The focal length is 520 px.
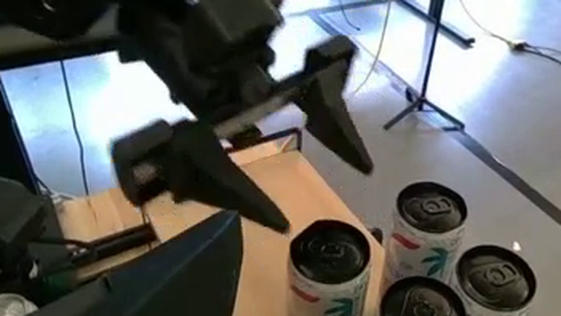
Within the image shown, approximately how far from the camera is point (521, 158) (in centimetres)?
222.9

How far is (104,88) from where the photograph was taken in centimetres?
265.2

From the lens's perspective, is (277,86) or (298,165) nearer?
(277,86)

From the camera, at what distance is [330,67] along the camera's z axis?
36.2 cm

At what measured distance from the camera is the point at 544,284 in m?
1.688

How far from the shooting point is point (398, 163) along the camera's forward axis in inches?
86.82

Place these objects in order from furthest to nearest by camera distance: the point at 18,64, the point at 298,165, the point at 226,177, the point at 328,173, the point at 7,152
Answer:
the point at 328,173, the point at 7,152, the point at 18,64, the point at 298,165, the point at 226,177

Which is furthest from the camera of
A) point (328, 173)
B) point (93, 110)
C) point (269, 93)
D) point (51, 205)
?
point (93, 110)

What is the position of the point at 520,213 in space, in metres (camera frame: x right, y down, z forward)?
(0.964, 0.225, 1.957)

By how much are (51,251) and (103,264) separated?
0.061m

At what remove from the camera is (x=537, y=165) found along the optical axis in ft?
7.172

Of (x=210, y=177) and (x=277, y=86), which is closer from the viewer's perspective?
(x=210, y=177)

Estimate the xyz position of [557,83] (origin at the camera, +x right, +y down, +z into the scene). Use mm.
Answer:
(1597, -430, 2754)

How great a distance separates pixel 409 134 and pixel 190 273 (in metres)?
2.375

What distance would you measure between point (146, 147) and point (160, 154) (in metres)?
0.013

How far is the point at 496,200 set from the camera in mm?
2018

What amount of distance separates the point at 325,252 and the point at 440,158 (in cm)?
200.7

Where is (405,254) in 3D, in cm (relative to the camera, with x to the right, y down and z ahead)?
(9.3, 7.2, 37.8)

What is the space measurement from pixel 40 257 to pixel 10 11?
383 mm

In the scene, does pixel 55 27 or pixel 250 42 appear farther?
pixel 55 27

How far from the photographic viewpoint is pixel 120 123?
2433 mm

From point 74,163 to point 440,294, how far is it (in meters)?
2.107

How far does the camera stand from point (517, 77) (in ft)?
9.181
